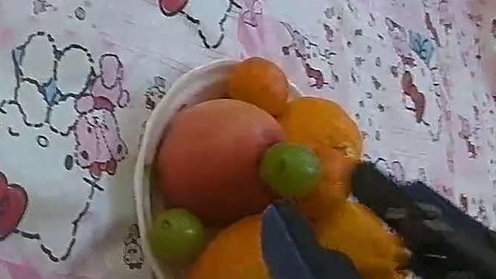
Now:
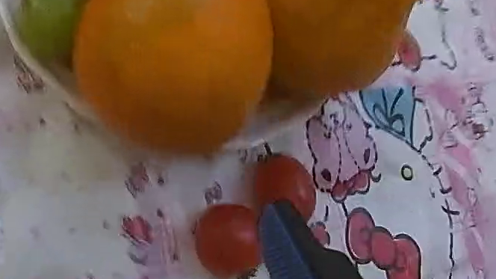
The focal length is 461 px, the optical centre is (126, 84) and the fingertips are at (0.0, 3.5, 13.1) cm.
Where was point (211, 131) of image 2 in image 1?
out of view
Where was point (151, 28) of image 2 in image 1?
out of view
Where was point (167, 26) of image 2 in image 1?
out of view
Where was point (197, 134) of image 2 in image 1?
out of view
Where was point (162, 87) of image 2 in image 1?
out of view
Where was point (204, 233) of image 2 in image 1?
out of view
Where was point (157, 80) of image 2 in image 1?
out of view
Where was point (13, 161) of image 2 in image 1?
out of view
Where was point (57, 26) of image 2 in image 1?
[185, 250]
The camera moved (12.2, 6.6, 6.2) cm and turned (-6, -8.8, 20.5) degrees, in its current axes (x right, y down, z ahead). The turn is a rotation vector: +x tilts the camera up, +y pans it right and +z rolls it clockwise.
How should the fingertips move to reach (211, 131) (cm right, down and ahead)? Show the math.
Same point in image 1: out of view, so can't triangulate
Depth by eye ~ 15.1 cm
Right of the camera = (x - centre x) * depth / focal length = (211 - 126) * 15.1 / 461 = 2.8 cm
Down from the camera = (y - centre y) * depth / focal length = (131 - 84) * 15.1 / 461 = 1.5 cm
Offset = (right, down, depth) - fingertips = (2.8, 1.5, 15.1) - (0.0, 3.5, 13.1) = (2.8, -2.0, 2.0) cm
Is that point where the fingertips would close? no
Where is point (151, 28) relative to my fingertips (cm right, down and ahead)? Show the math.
Same point in image 1: out of view, so can't triangulate
Depth by eye ~ 14.0 cm
Right of the camera = (x - centre x) * depth / focal length = (151 - 126) * 14.0 / 461 = 0.8 cm
Down from the camera = (y - centre y) * depth / focal length = (28 - 84) * 14.0 / 461 = -1.7 cm
Offset = (right, down, depth) - fingertips = (0.8, -1.7, 14.0) - (0.0, 3.5, 13.1) = (0.8, -5.2, 0.9) cm
Is that point where the fingertips would close? no
